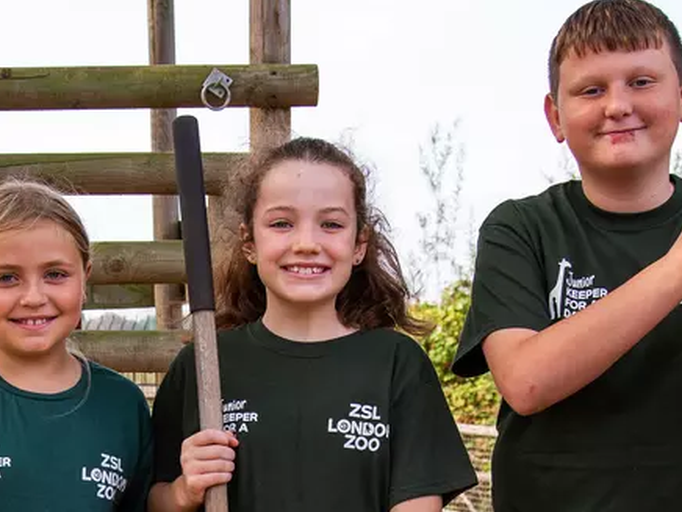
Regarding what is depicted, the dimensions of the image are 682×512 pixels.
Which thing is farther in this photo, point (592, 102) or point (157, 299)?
point (157, 299)

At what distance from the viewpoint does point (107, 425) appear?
235 cm

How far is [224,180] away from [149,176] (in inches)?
12.5

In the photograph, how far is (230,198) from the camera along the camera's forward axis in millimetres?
2849

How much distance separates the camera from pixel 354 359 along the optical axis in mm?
2337

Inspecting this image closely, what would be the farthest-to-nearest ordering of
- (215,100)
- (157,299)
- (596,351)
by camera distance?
(157,299)
(215,100)
(596,351)

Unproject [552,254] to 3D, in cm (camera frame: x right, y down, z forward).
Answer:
(43, 0, 233)

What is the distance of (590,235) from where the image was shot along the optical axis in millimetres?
2337

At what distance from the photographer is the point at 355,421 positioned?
2.26m

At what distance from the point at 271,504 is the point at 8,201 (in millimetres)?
849

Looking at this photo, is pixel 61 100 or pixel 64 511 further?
pixel 61 100

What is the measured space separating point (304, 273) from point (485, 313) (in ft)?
1.25

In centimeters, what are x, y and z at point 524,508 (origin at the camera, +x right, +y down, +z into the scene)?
(37, 51, 233)

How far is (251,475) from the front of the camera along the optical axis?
7.40ft

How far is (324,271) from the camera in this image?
238 centimetres

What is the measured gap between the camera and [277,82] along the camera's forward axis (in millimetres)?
4015

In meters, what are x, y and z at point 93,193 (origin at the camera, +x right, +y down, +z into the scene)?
(-0.91, -0.23, 4.17)

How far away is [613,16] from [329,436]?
1.01 metres

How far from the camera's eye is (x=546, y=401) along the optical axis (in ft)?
7.02

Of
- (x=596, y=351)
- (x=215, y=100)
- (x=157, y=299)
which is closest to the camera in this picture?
(x=596, y=351)

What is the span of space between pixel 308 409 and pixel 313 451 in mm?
84

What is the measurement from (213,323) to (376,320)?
0.46m
